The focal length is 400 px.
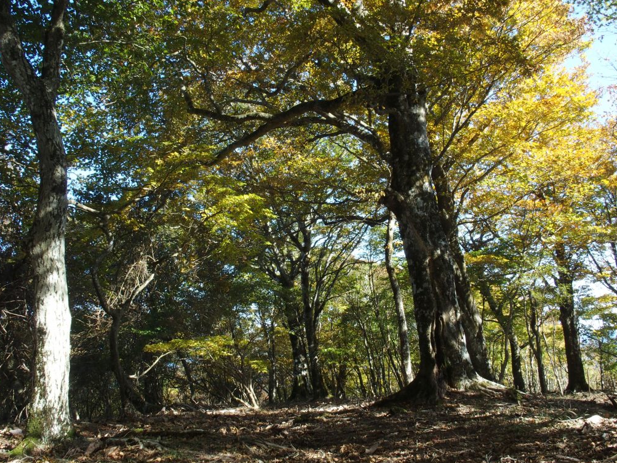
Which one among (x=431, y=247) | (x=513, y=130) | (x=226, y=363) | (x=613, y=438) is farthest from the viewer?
(x=226, y=363)

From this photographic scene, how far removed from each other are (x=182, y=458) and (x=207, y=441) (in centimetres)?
85

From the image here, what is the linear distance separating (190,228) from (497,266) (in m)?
9.42

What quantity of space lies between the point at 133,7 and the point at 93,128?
403 centimetres

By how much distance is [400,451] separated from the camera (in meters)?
3.91

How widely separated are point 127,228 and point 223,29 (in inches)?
227

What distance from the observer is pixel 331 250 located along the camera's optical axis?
51.2ft

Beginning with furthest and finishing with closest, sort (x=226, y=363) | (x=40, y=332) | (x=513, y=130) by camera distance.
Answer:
(x=226, y=363) → (x=513, y=130) → (x=40, y=332)

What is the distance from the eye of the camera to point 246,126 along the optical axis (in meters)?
9.26

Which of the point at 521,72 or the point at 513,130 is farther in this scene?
the point at 513,130

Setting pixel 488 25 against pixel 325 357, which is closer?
pixel 488 25

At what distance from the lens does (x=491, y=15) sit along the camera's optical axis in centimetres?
648

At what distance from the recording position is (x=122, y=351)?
15432 mm

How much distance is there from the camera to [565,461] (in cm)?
305

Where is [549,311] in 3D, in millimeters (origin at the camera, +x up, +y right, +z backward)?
(-3289, 9950, -16366)

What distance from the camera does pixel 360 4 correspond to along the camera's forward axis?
7982 mm

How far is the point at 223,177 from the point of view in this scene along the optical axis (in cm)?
1065

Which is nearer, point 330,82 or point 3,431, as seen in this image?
point 3,431

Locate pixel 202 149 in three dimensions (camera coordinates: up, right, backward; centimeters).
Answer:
(181, -236, -880)

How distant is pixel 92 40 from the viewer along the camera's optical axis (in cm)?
675

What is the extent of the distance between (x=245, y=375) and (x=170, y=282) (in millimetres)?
4471

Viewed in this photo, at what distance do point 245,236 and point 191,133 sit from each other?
3.80 meters

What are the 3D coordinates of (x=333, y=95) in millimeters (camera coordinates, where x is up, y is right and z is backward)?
(2770, 513, -8063)
